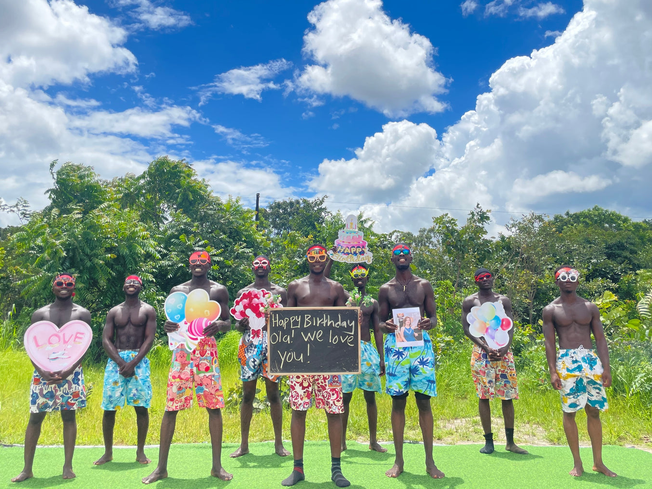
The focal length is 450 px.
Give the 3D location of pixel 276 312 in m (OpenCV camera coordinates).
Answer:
(-0.53, 0.72, 4.82)

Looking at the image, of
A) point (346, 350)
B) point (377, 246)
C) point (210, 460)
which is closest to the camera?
point (346, 350)

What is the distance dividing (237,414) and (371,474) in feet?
12.0

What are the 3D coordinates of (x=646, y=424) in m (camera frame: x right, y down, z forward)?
(4.96, 2.78, 7.11)

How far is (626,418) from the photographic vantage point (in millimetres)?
7364

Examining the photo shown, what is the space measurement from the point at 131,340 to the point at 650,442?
7.26m

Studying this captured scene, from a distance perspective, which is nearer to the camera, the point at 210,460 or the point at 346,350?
the point at 346,350

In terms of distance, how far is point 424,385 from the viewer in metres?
4.90

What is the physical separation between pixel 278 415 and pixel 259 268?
1.89 metres

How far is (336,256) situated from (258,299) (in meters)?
1.62

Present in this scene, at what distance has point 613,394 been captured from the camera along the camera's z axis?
8258 millimetres

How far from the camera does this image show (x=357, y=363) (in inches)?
187

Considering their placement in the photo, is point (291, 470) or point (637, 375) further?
point (637, 375)

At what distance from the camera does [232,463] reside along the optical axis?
5.50 meters

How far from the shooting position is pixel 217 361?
5.06 meters

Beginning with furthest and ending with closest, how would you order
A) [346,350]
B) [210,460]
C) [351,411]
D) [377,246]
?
[377,246]
[351,411]
[210,460]
[346,350]

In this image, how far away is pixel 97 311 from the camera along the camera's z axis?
44.1 ft

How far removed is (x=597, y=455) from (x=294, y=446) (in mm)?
3374

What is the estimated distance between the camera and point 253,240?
1827 cm

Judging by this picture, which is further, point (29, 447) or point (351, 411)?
point (351, 411)

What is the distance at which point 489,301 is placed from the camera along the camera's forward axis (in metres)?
5.98

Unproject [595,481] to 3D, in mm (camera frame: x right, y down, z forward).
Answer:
(2871, 2531, 4884)

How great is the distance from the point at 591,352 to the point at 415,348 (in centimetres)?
201
